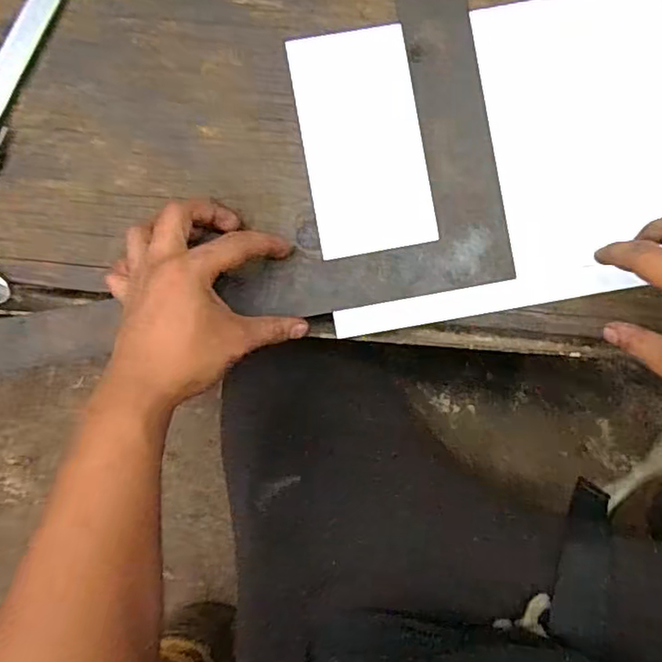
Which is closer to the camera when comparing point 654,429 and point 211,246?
point 211,246

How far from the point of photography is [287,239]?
0.45 meters

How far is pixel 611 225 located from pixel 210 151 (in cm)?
29.9

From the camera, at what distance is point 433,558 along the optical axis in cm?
69.3

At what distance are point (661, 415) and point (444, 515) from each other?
288 mm

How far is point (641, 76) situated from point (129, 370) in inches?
15.82

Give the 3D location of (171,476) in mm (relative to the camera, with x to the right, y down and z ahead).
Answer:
(-188, 183, 773)

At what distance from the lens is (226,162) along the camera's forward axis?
1.536ft

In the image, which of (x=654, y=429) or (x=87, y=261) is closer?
(x=87, y=261)

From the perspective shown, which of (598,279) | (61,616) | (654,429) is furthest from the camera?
(654,429)

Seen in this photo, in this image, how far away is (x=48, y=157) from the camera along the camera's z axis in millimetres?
481

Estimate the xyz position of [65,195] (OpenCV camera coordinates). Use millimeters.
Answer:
(-185, -96, 475)

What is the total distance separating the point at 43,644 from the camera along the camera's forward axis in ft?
1.04

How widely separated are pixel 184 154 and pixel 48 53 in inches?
4.78

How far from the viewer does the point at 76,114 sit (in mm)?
479

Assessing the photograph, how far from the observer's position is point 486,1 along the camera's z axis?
43.5cm

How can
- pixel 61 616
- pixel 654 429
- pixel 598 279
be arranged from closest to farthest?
1. pixel 61 616
2. pixel 598 279
3. pixel 654 429

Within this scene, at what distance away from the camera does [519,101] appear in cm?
42.8

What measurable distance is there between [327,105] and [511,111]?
5.29 inches

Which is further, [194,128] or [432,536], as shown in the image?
[432,536]

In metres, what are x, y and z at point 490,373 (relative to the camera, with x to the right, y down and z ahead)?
(0.202, 0.054, 0.716)

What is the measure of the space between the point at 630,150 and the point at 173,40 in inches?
13.42

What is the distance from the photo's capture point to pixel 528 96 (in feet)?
1.40
